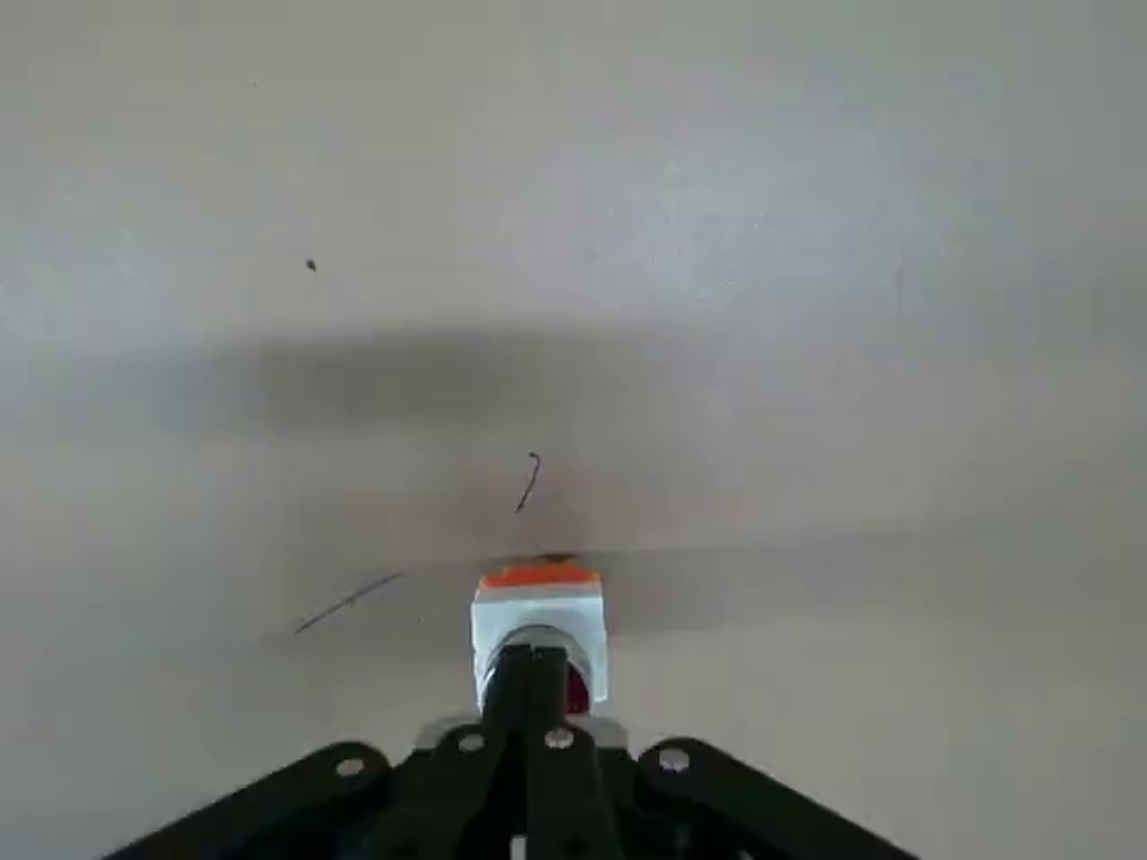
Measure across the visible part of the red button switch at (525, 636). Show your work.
Actual size ≈ 3.8 cm
Endpoints: (472, 636), (604, 636)
Apparent size = 604 - 472 = 132 px
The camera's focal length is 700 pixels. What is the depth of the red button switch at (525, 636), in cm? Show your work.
Depth = focal length · actual size / apparent size = 700 · 3.8 / 132 = 20.2 cm
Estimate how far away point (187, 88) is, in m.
0.208
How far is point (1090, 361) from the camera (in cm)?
22.4
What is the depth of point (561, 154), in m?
0.212
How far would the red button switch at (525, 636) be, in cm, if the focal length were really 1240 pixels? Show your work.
Depth = focal length · actual size / apparent size = 1240 · 3.8 / 132 = 35.7 cm
